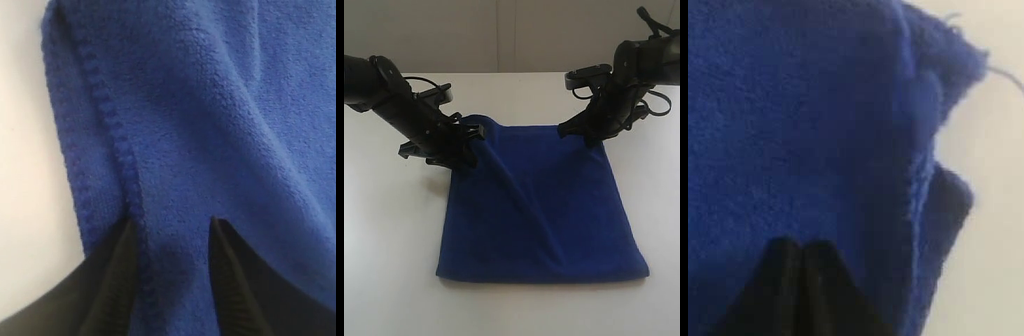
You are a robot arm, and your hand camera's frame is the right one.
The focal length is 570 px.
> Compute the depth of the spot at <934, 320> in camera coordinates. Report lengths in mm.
135 mm
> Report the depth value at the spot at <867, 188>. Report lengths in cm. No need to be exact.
13 cm
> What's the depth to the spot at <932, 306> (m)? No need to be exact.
0.13 m
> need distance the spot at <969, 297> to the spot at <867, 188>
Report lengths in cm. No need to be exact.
3 cm
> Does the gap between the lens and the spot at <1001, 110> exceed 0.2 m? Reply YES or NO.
NO
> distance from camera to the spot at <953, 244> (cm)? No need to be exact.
13 cm
